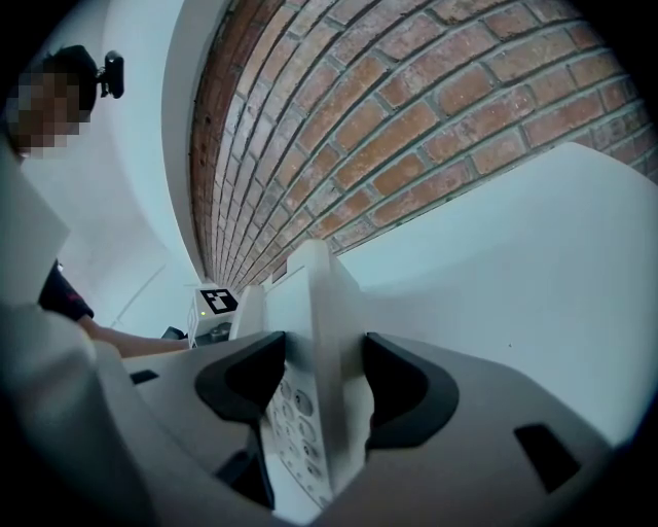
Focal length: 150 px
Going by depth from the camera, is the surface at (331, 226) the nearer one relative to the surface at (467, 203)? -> No.
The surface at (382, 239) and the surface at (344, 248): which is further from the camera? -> The surface at (344, 248).
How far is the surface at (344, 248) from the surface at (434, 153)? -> 322 mm.
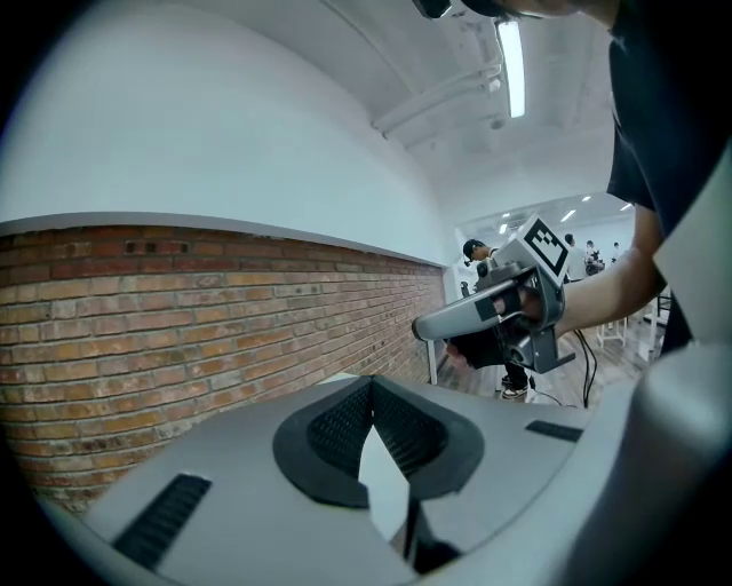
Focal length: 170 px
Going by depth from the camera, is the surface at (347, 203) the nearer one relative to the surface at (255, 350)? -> No.
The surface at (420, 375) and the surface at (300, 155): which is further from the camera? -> The surface at (420, 375).
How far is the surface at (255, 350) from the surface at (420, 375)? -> 1541 mm.
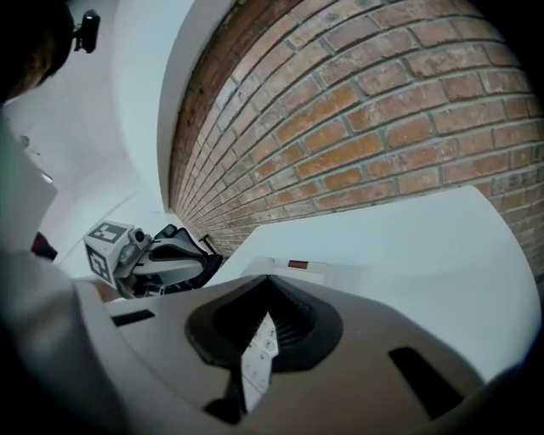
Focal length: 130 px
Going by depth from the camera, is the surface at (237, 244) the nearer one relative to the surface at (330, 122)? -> No.
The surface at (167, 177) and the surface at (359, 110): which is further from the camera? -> The surface at (167, 177).
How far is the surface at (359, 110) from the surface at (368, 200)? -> 223 mm.
